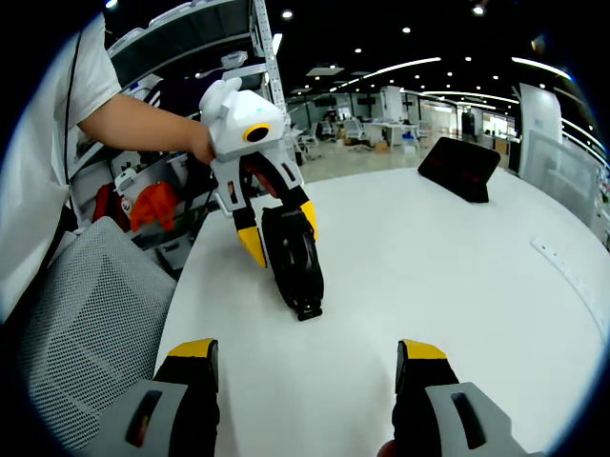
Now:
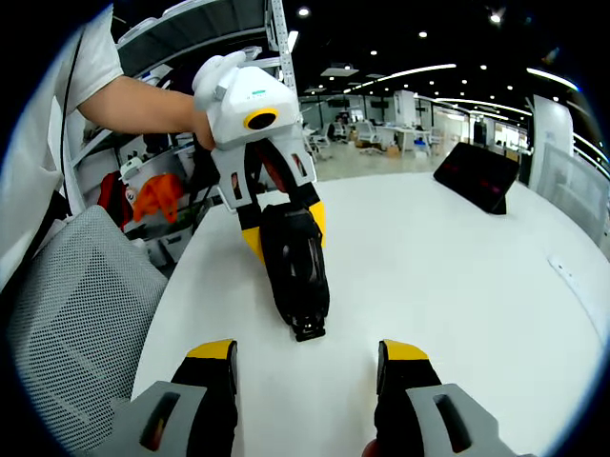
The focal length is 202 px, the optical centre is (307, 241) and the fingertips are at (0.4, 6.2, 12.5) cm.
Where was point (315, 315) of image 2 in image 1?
[313, 297]
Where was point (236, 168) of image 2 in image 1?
[232, 177]
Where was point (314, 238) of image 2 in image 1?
[307, 233]
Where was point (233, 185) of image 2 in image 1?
[229, 191]
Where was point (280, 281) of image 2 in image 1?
[281, 273]
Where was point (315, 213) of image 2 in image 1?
[306, 212]
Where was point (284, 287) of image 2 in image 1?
[285, 276]
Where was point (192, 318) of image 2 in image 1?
[202, 315]
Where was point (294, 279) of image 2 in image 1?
[293, 267]
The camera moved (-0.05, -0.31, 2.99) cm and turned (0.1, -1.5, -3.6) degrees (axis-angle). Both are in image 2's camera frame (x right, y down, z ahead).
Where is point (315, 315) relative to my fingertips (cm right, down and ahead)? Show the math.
Match in image 1: (313, 297)
Lens distortion: too large to triangulate
Depth ≈ 15.1 cm
Right of the camera ≈ 0.7 cm
Down from the camera ≈ 5.8 cm
Offset = (right, down, depth) - fingertips = (0.7, 5.8, 15.1) - (0.4, 6.2, 12.5) = (0.3, -0.4, 2.6) cm
Between the fingers? no
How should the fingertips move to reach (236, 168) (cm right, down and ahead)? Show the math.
Match in image 1: (232, 177)
Lens distortion: small
Corrected for the turn = (232, 177) rotated by (-0.1, 1.5, 3.6) degrees = (242, 174)
Shift in x = 242 - 236 = 6 px, too small to triangulate
Depth ≈ 17.7 cm
Right of the camera ≈ -6.8 cm
Down from the camera ≈ -7.0 cm
Offset = (right, down, depth) - fingertips = (-6.8, -7.0, 17.7) - (0.4, 6.2, 12.5) = (-7.2, -13.2, 5.2) cm
Between the fingers? no
